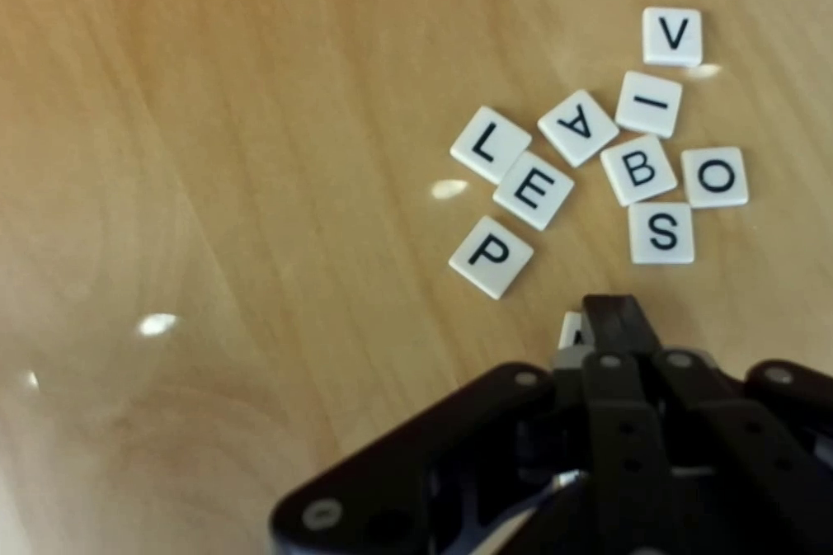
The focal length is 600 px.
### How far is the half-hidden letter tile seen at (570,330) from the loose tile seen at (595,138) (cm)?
6.0

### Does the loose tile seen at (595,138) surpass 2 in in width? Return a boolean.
False

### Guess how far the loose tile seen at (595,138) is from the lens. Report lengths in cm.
18.7

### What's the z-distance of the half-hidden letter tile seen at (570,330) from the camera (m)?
0.179

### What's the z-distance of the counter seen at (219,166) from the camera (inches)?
7.2

